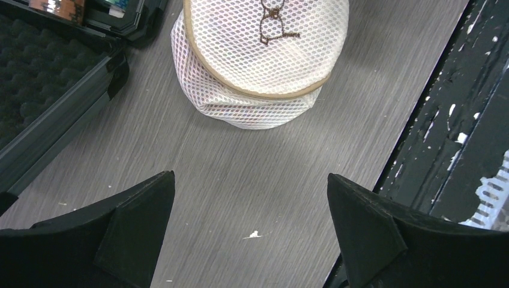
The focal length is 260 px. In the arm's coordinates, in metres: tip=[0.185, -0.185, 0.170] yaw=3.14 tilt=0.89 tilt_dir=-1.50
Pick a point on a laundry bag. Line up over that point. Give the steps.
Laundry bag: pixel (257, 47)
Spot straight below the gripper: (263, 162)
Error right in the image ≈ -0.003 m
Error up in the image ≈ 0.114 m
Image right, in the arm's axes = (cos(yaw), sin(yaw)) = (cos(3.14), sin(3.14)) = (-1.000, 0.002)
Image up, in the arm's axes = (-sin(yaw), cos(yaw)) = (-0.002, -1.000)
Move = error right × image right + error up × image up = -0.003 × (-1.000, 0.002) + 0.114 × (-0.002, -1.000) = (0.003, -0.114) m
Target = tip + move = (0.185, -0.185) + (0.003, -0.114) = (0.188, -0.299) m
Length of the move = √(0.003² + (-0.114)²) = 0.114 m
Lined up already (within 0.02 m)? 0.114 ≥ 0.02, so no
